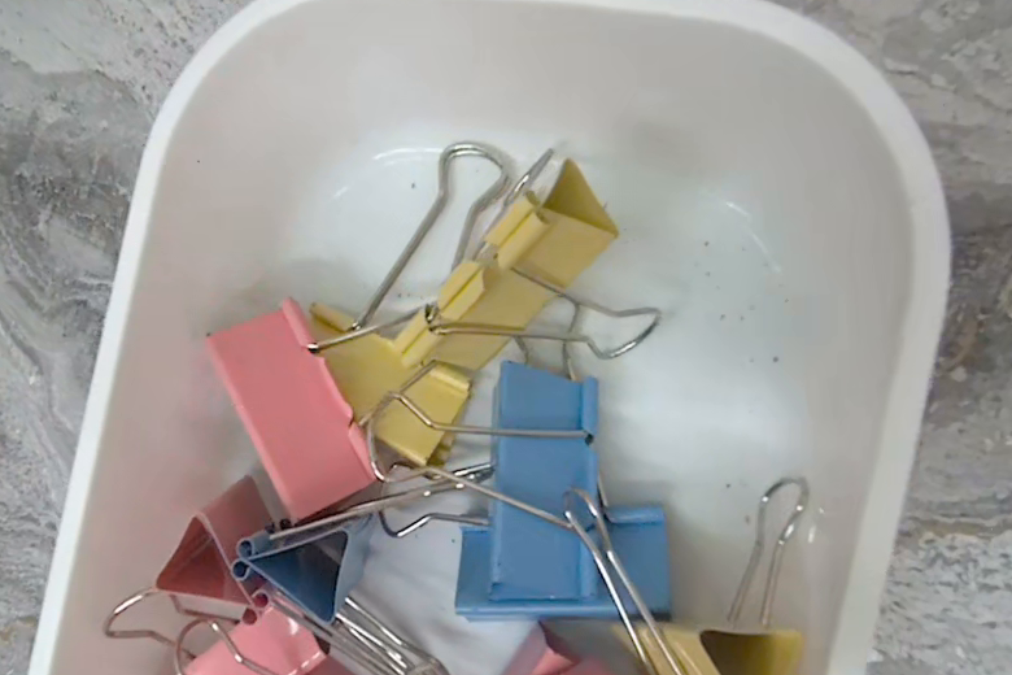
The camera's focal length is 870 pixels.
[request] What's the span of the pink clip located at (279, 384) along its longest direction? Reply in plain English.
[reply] Best guess, 4.9 centimetres.
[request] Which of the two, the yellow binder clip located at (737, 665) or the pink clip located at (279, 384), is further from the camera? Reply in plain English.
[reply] Looks like the pink clip.
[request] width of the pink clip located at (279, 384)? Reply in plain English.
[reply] Best guess: 2.5 centimetres.
